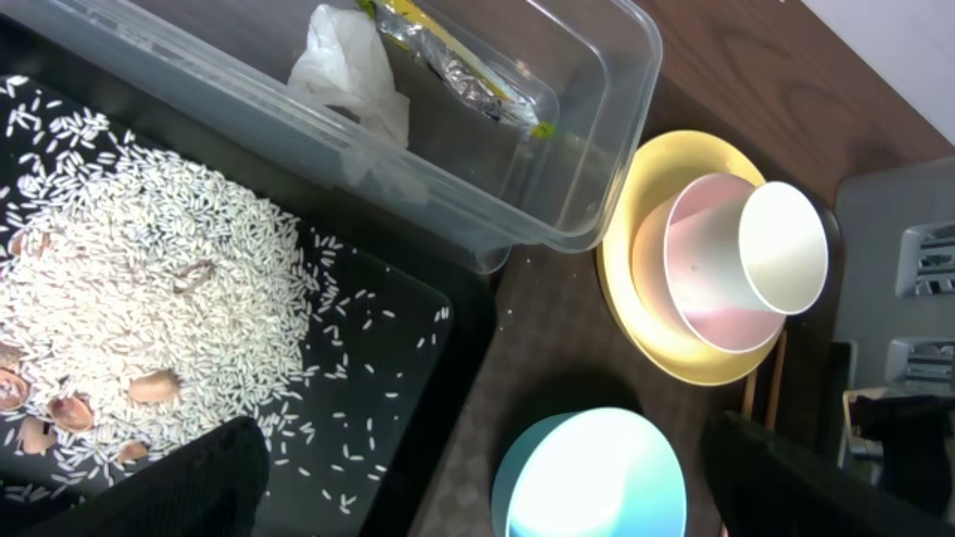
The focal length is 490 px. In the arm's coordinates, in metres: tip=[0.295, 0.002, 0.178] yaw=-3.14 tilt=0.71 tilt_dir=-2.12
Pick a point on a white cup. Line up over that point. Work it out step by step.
White cup: at (748, 251)
Spot straight below the gripper: (338, 371)
Error right in the image ≈ 0.224 m
Error up in the image ≈ 0.073 m
Image right, in the arm's axes = (cos(yaw), sin(yaw)) = (cos(-3.14), sin(-3.14)) = (-1.000, -0.002)
Image up, in the arm's axes = (-sin(yaw), cos(yaw)) = (0.002, -1.000)
Move = error right × image right + error up × image up = 0.224 × (-1.000, -0.002) + 0.073 × (0.002, -1.000) = (-0.224, -0.073) m
Target = tip + move = (0.295, 0.002) + (-0.224, -0.073) = (0.071, -0.071) m
Distance to move = √((-0.224)² + (-0.073)²) = 0.236 m
Lined up to begin with (within 0.02 m)? 0.236 ≥ 0.02, so no
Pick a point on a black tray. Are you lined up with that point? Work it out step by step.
Black tray: at (429, 284)
Spot straight below the gripper: (338, 371)
Error right in the image ≈ 0.050 m
Error up in the image ≈ 0.051 m
Image right, in the arm's axes = (cos(yaw), sin(yaw)) = (cos(-3.14), sin(-3.14)) = (-1.000, -0.002)
Image up, in the arm's axes = (-sin(yaw), cos(yaw)) = (0.002, -1.000)
Move = error right × image right + error up × image up = 0.050 × (-1.000, -0.002) + 0.051 × (0.002, -1.000) = (-0.050, -0.051) m
Target = tip + move = (0.295, 0.002) + (-0.050, -0.051) = (0.245, -0.049) m
Distance to move = √((-0.050)² + (-0.051)²) = 0.071 m
Lined up (within 0.02 m)? 0.071 ≥ 0.02, so no
